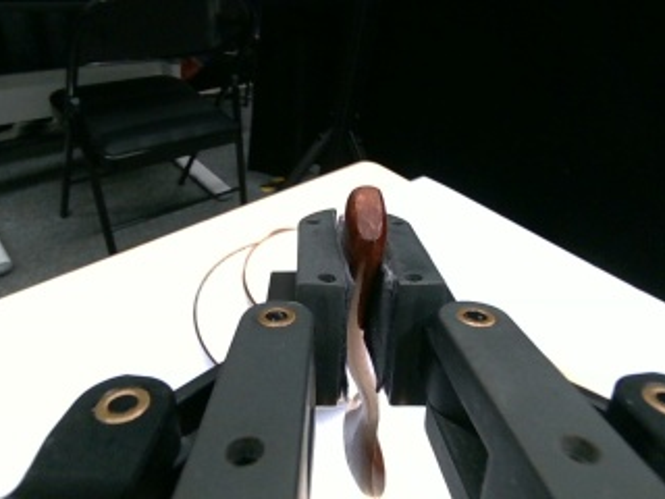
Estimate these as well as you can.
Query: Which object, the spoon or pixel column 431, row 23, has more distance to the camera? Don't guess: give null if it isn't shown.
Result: pixel column 431, row 23
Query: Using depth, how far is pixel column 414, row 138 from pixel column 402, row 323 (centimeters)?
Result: 127.1 centimeters
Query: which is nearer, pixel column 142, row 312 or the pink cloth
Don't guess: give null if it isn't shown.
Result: null
